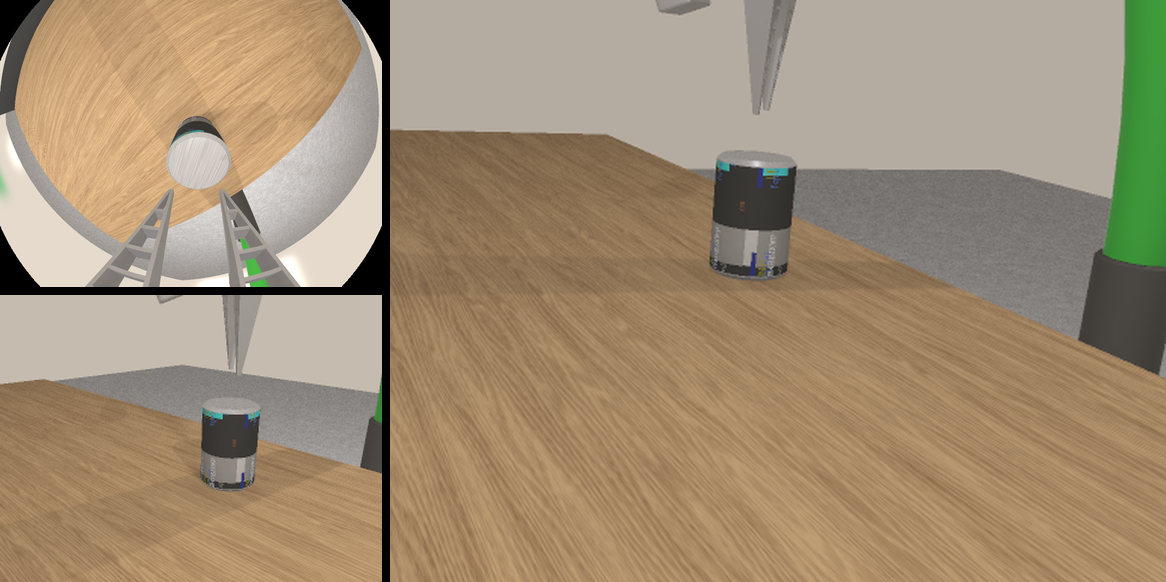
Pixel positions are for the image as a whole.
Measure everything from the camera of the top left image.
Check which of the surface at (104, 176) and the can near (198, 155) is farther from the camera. Looks like the surface at (104, 176).
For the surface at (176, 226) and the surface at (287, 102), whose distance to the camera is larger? Farther: the surface at (176, 226)
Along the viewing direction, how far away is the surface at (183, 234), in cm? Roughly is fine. Maybe 148 cm.
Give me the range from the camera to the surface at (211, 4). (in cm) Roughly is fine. The surface at (211, 4) sits about 14 cm away.
